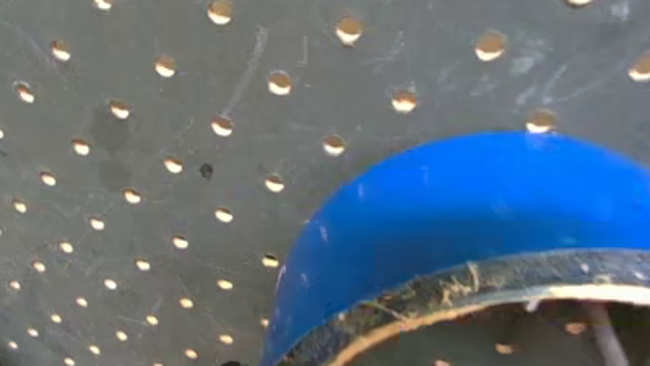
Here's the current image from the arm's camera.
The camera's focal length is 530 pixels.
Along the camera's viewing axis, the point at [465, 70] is 11 cm out.
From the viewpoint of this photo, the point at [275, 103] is 12 cm away.
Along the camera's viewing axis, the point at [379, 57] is 11 cm out.
